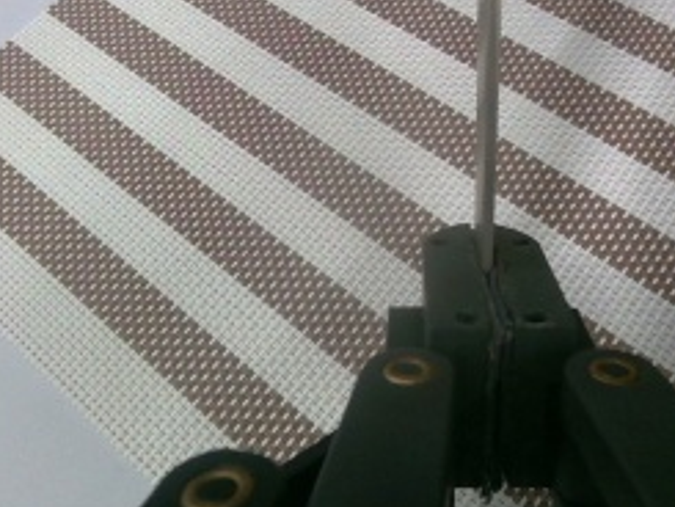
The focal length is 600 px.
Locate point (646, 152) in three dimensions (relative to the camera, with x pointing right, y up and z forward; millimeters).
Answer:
(63, 21, 114)

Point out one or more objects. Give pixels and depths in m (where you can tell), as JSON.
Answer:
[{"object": "knife", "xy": [489, 84]}, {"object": "placemat", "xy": [249, 183], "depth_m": 0.131}]

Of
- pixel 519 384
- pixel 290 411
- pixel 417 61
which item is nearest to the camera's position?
pixel 519 384

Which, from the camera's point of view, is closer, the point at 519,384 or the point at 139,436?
the point at 519,384

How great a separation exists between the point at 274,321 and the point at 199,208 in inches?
1.22

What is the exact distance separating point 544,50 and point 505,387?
0.285 ft

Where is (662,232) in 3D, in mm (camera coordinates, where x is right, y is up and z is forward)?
(63, 4, 108)

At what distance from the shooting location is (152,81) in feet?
0.482

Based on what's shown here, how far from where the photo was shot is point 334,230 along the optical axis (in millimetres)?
123

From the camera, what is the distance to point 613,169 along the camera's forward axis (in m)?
0.115

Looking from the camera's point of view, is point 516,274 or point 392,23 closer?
point 516,274

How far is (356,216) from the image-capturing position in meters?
0.123

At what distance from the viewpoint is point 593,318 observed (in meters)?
0.106

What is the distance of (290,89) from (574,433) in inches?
3.97

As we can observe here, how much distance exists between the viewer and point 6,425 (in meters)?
0.124

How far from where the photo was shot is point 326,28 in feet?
0.466

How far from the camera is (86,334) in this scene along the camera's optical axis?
4.99 inches
